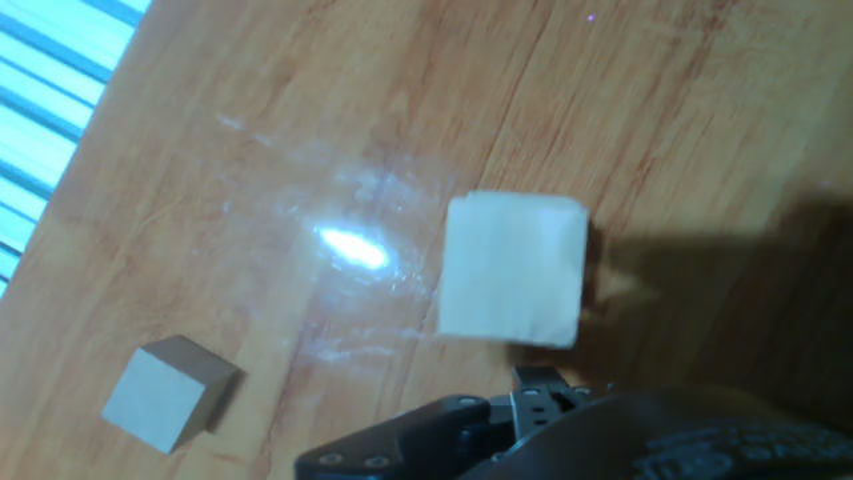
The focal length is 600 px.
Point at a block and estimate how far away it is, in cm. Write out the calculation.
Position in the image: (176, 379)
Endpoints: (142, 439), (197, 344)
Apparent span = √((197 − 142)² + (439 − 344)²) = 110 px
Actual span ≈ 6.7 cm
Depth = focal length × actual span ÷ apparent span = 600 × 6.7 ÷ 110 = 36.5 cm
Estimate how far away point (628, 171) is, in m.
0.401
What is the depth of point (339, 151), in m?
0.411
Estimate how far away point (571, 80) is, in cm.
40.3
